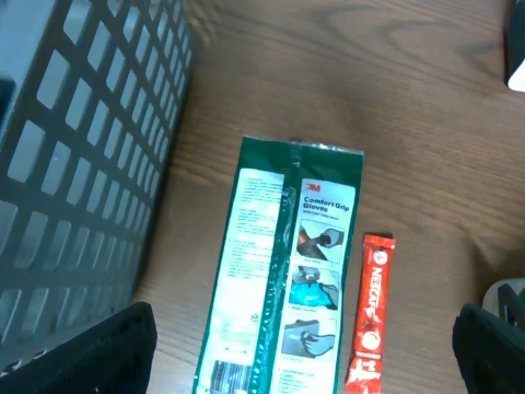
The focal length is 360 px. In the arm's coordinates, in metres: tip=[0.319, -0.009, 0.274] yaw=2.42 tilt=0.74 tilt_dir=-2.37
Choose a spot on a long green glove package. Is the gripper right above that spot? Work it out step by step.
Long green glove package: pixel (271, 340)
Where the gripper would land: (279, 304)
Gap right in the image ≈ -0.007 m
Gap up in the image ≈ -0.034 m
Image right, in the arm's axes = (cos(yaw), sin(yaw)) = (cos(2.42), sin(2.42)) = (-0.751, 0.661)
Image up, in the arm's axes = (-sin(yaw), cos(yaw)) = (-0.661, -0.751)
Move = gap right · image right + gap up · image up = -0.007 · (-0.751, 0.661) + (-0.034) · (-0.661, -0.751) = (0.028, 0.021) m
Target = tip + move = (0.319, -0.009) + (0.028, 0.021) = (0.347, 0.012) m
Distance to move = √(0.028² + 0.021²) = 0.035 m
Lined up (within 0.02 m)? 0.035 ≥ 0.02, so no
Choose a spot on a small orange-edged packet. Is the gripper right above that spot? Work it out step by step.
Small orange-edged packet: pixel (363, 378)
Where the gripper would land: (279, 304)
Gap right in the image ≈ 0.083 m
Gap up in the image ≈ -0.069 m
Image right, in the arm's axes = (cos(yaw), sin(yaw)) = (cos(2.42), sin(2.42)) = (-0.751, 0.661)
Image up, in the arm's axes = (-sin(yaw), cos(yaw)) = (-0.661, -0.751)
Move = gap right · image right + gap up · image up = 0.083 · (-0.751, 0.661) + (-0.069) · (-0.661, -0.751) = (-0.017, 0.107) m
Target = tip + move = (0.319, -0.009) + (-0.017, 0.107) = (0.302, 0.098) m
Distance to move = √((-0.017)² + 0.107²) = 0.108 m
Lined up (within 0.02 m)? 0.108 ≥ 0.02, so no
